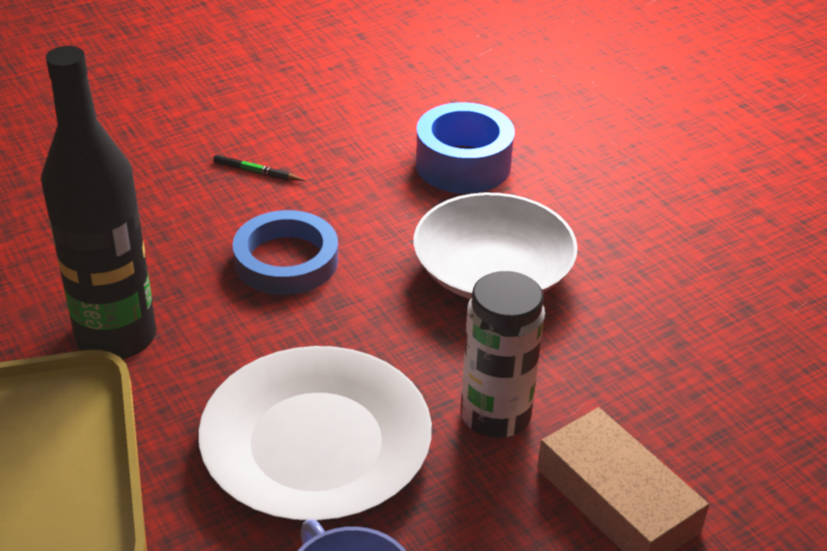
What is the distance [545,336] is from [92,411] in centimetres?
42.4

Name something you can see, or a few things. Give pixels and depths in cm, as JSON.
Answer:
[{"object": "bottle", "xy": [95, 219], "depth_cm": 103.3}, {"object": "jar", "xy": [501, 353], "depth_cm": 100.5}]

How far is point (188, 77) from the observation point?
4.966ft

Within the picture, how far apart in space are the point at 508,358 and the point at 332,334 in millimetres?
227

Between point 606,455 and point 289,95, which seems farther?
point 289,95

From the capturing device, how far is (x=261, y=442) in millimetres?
1063

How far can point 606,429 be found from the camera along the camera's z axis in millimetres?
1040

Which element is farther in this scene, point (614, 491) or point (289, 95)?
point (289, 95)

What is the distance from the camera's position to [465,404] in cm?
107.1

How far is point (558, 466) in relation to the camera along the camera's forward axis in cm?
102.2

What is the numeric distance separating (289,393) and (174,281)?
20.0cm

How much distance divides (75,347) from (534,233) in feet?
1.544

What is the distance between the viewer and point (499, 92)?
1.505 m

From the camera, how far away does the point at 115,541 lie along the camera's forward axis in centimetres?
98.2

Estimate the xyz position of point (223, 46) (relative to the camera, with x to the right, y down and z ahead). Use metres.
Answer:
(-0.242, -0.291, 1.570)

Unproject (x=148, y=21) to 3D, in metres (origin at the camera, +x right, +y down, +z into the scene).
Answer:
(-0.347, -0.332, 1.613)

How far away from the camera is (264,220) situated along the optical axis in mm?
1264

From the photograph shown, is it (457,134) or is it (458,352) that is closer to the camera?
(458,352)
